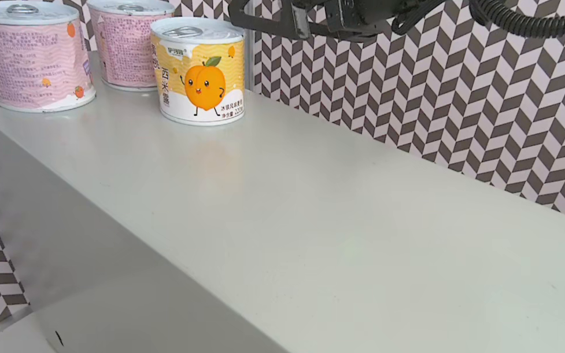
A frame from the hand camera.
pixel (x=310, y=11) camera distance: 352 millimetres
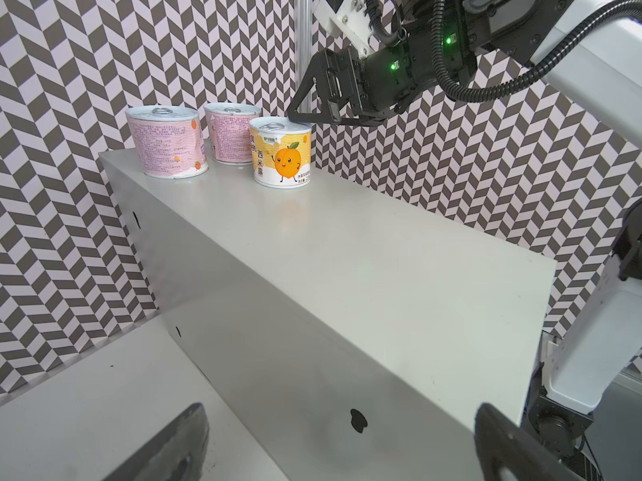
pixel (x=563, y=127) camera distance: 499 millimetres
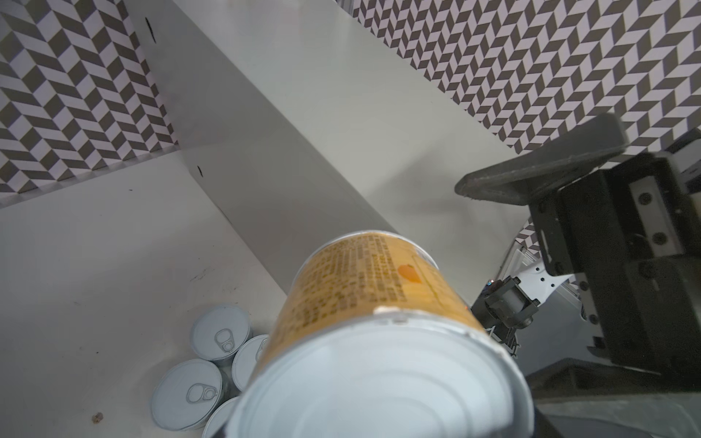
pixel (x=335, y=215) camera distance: 214 millimetres
